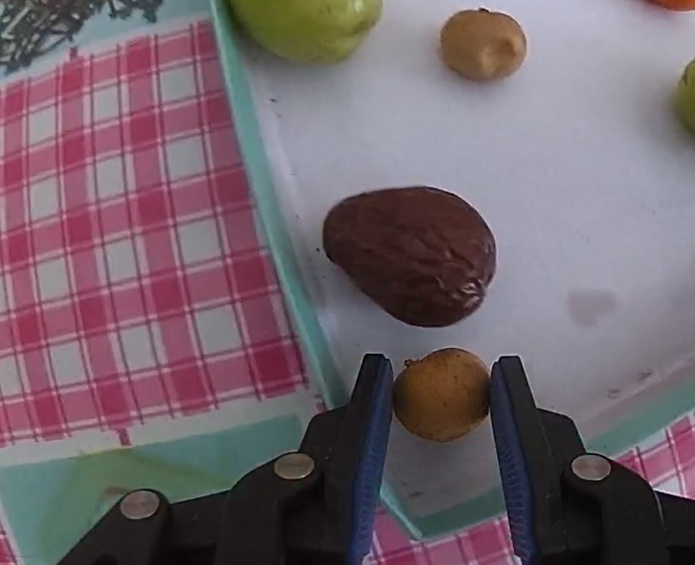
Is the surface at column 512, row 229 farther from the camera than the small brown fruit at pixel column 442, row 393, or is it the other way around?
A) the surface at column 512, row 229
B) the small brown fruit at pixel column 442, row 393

A)

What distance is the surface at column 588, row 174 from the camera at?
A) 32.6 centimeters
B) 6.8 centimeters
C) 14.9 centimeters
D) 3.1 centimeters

C)

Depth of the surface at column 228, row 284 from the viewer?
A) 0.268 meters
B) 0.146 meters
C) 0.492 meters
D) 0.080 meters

B)

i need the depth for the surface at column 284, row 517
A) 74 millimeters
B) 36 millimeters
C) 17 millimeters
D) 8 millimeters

A)

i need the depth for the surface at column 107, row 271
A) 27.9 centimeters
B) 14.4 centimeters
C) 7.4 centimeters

B)

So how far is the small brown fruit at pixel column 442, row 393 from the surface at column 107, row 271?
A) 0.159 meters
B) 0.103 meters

B)

